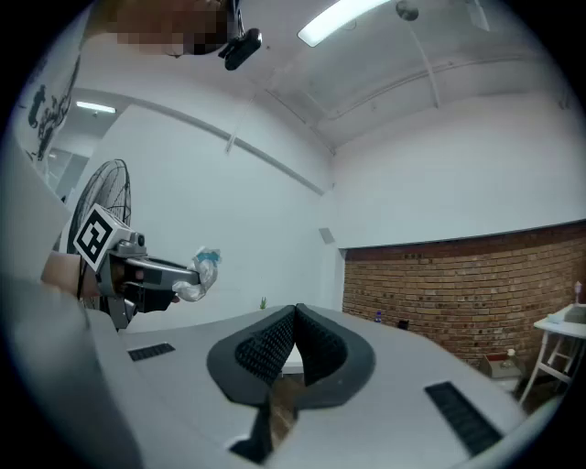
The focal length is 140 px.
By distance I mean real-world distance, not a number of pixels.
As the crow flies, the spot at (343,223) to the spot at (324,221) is 0.28m.
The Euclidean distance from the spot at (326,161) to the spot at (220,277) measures 2.28m.
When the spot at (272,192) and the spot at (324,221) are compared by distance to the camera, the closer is the spot at (272,192).
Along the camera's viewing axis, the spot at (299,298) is 1.53m out.
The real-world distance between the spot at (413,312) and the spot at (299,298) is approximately 1.29m.
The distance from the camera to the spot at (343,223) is 1.87m.
